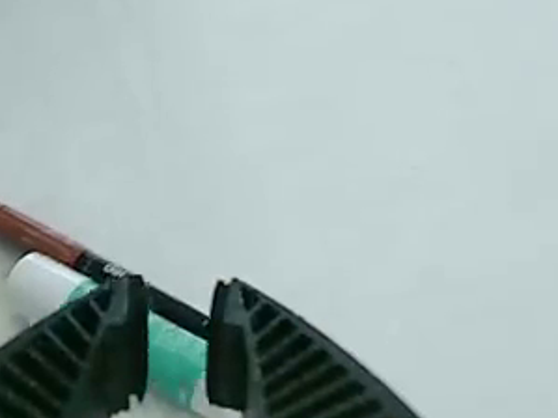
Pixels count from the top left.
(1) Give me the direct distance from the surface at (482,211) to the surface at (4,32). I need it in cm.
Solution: about 22.0 centimetres
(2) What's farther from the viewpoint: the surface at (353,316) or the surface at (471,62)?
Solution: the surface at (471,62)
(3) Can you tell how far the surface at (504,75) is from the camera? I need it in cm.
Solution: about 37.7 centimetres
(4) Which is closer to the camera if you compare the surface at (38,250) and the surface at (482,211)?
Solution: the surface at (38,250)
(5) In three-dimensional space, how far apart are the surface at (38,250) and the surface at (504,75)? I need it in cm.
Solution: about 21.6 centimetres
